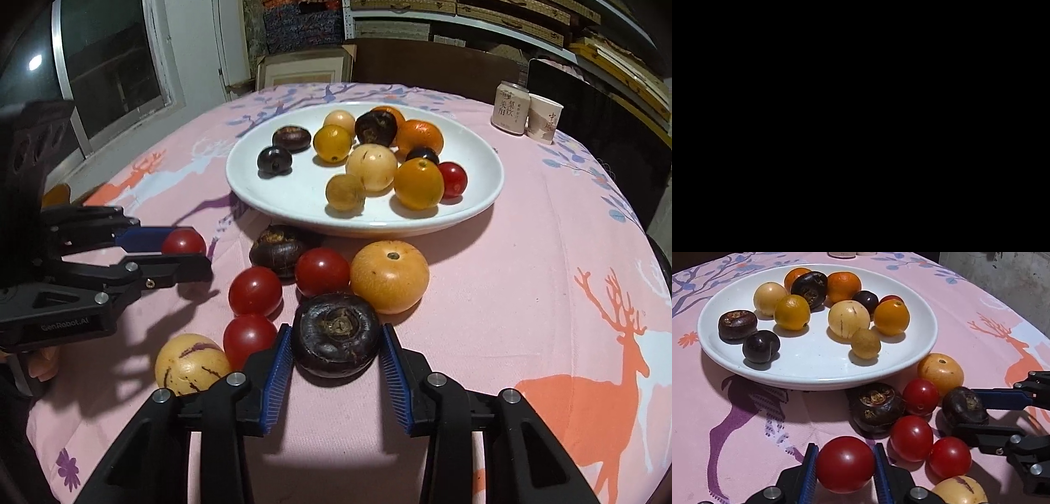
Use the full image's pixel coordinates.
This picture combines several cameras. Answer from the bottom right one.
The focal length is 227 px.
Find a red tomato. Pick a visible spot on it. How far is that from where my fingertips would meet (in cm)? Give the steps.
Where the fingertips would meet: pixel (844, 453), depth ≈ 13.1 cm
Red tomato: pixel (845, 464), depth ≈ 10.3 cm
Ahead = object depth − fingertip depth = 10.3 − 13.1 = -2.8 cm
Right of the fingertips ≈ 0.1 cm
Down from the fingertips ≈ -0.2 cm
Distance = √(ahead² + right² + down²) = √((-2.8)² + 0.1² + (-0.2)²) = 2.8 cm
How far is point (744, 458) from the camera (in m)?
0.140
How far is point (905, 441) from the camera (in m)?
0.137
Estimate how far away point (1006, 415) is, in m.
0.181
